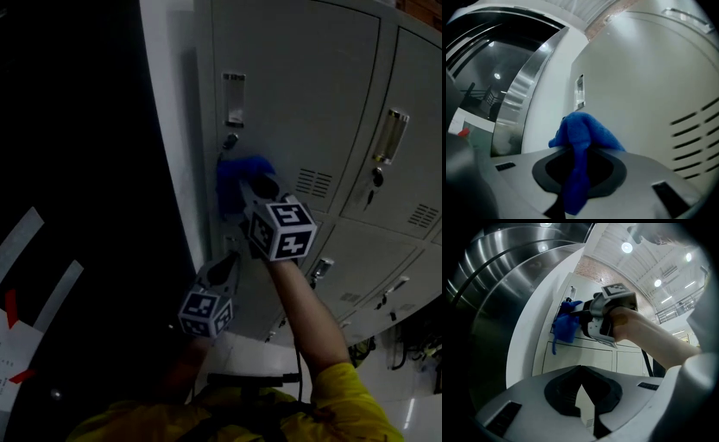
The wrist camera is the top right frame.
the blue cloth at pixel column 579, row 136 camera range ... 9cm
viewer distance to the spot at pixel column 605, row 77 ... 12cm
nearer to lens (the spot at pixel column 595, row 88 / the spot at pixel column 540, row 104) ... the spot at pixel column 595, row 88
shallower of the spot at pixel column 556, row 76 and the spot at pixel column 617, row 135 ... the spot at pixel column 617, row 135
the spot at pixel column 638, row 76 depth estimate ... 7cm
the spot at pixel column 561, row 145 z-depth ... 9cm
